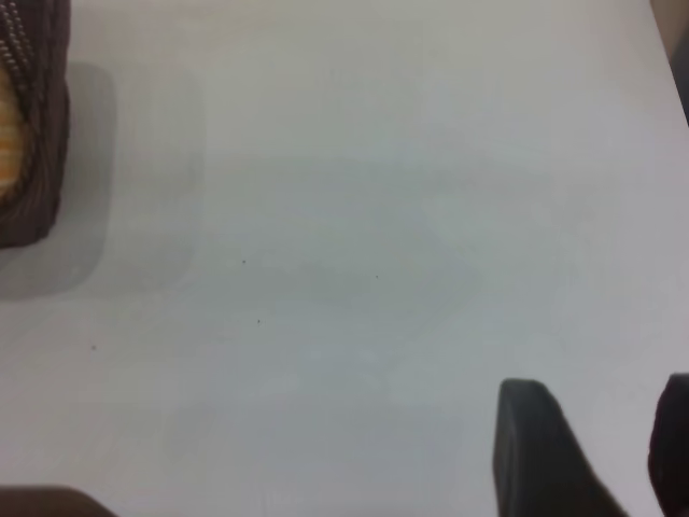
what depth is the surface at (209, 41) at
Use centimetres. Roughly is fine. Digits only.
54

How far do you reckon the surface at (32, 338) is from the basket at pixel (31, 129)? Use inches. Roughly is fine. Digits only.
5

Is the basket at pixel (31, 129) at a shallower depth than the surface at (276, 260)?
Yes.

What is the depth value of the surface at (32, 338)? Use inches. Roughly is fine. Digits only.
17

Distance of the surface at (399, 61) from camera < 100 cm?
Yes.

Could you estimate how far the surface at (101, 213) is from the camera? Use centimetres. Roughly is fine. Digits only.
47

